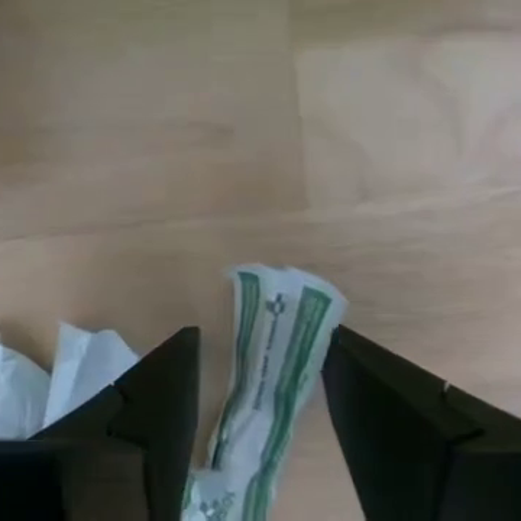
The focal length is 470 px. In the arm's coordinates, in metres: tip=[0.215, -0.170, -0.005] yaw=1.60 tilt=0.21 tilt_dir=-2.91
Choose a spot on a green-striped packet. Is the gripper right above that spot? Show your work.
Green-striped packet: at (269, 348)
Spot straight below the gripper: (261, 341)
Gap right in the picture ≈ 0.002 m
Gap up in the picture ≈ -0.001 m
Picture right, in the arm's axes = (cos(yaw), sin(yaw)) = (cos(1.60), sin(1.60)) = (-0.029, 1.000)
Picture up, in the arm's axes = (-sin(yaw), cos(yaw)) = (-1.000, -0.029)
Move = gap right · picture right + gap up · picture up = 0.002 · (-0.029, 1.000) + (-0.001) · (-1.000, -0.029) = (0.001, 0.002) m
New position = tip + move = (0.215, -0.170) + (0.001, 0.002) = (0.216, -0.168) m
Length of the move = √(0.001² + 0.002²) = 0.002 m
Lined up (within 0.02 m)? 0.002 < 0.02, so yes
